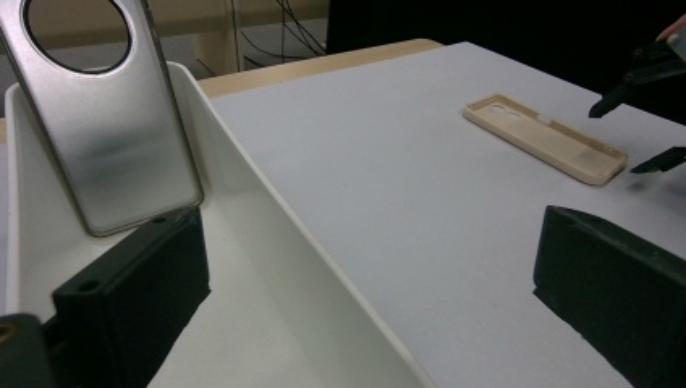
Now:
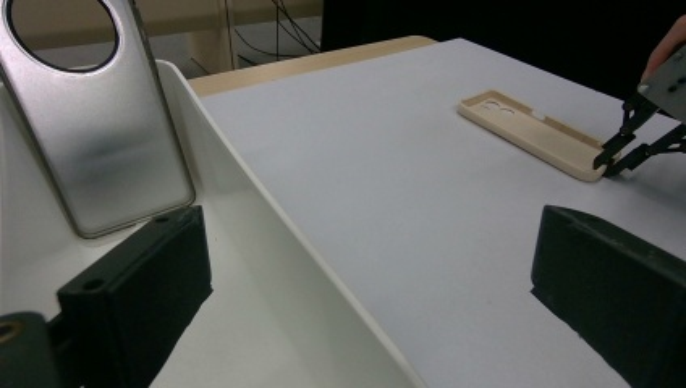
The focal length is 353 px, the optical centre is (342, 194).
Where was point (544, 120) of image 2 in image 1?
[550, 124]
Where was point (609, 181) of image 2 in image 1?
[615, 186]
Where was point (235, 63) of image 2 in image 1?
[241, 65]
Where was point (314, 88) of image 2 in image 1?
[321, 90]
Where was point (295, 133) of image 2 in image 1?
[301, 134]
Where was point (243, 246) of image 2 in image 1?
[250, 246]
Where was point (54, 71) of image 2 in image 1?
[69, 73]
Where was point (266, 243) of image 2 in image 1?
[274, 243]
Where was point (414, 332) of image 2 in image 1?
[419, 333]
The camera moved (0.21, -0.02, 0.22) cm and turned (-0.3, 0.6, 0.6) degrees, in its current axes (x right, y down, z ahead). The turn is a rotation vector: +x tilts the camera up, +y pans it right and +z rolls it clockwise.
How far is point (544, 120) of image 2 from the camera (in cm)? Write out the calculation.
In image 1: (550, 124)
Lens distortion: small
Corrected for the turn = (550, 124) rotated by (0.3, -0.6, -0.6) degrees = (545, 120)
Shift in x = 545 - 544 = 1 px, too small to triangulate
Depth ≈ 41.8 cm
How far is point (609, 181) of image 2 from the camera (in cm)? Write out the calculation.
In image 1: (615, 186)
Lens distortion: small
Corrected for the turn = (615, 186) rotated by (0.3, -0.6, -0.6) degrees = (609, 181)
Shift in x = 609 - 609 = 0 px, too small to triangulate
Depth ≈ 35.1 cm
